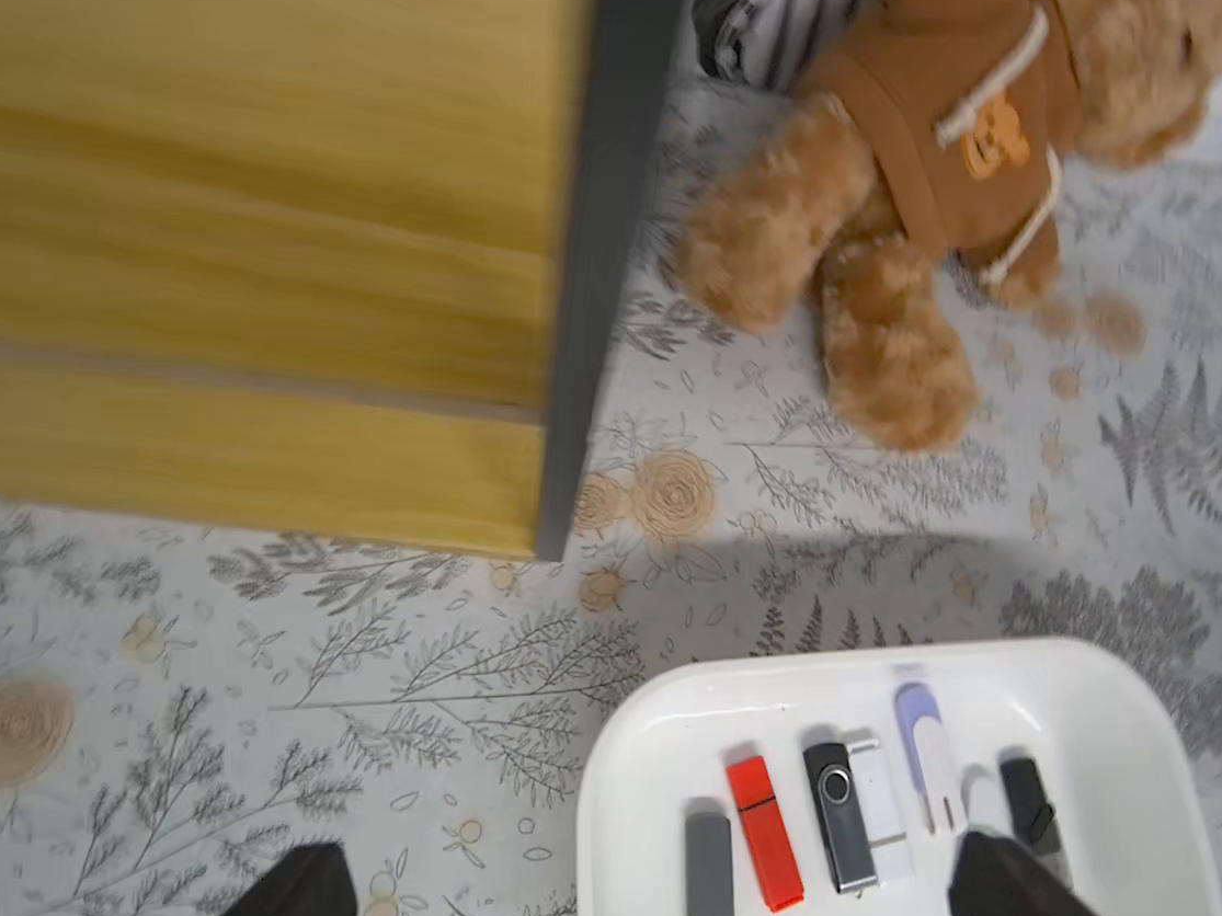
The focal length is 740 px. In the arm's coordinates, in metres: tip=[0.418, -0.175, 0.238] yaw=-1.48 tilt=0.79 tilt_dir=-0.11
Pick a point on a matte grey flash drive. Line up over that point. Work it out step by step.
Matte grey flash drive: pixel (710, 893)
Where the gripper would land: (522, 744)
Gap right in the picture: about 0.079 m
Gap up in the picture: about -0.055 m
Picture right, in the arm's axes = (cos(yaw), sin(yaw)) = (cos(-1.48), sin(-1.48)) = (0.091, -0.996)
Picture up, in the arm's axes = (-sin(yaw), cos(yaw)) = (0.996, 0.091)
Move = gap right * picture right + gap up * picture up = 0.079 * (0.091, -0.996) + (-0.055) * (0.996, 0.091) = (-0.048, -0.084) m
Target = tip + move = (0.418, -0.175) + (-0.048, -0.084) = (0.370, -0.259) m
Length of the move = sqrt((-0.048)^2 + (-0.084)^2) = 0.097 m
Lined up before the move (within 0.02 m)? 0.097 >= 0.02, so no
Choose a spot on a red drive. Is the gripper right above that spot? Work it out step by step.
Red drive: pixel (747, 779)
Where the gripper would land: (522, 744)
Gap right in the picture: about 0.097 m
Gap up in the picture: about -0.015 m
Picture right, in the arm's axes = (cos(yaw), sin(yaw)) = (cos(-1.48), sin(-1.48)) = (0.091, -0.996)
Picture up, in the arm's axes = (-sin(yaw), cos(yaw)) = (0.996, 0.091)
Move = gap right * picture right + gap up * picture up = 0.097 * (0.091, -0.996) + (-0.015) * (0.996, 0.091) = (-0.006, -0.098) m
Target = tip + move = (0.418, -0.175) + (-0.006, -0.098) = (0.412, -0.273) m
Length of the move = sqrt((-0.006)^2 + (-0.098)^2) = 0.098 m
Lined up (within 0.02 m)? 0.098 >= 0.02, so no
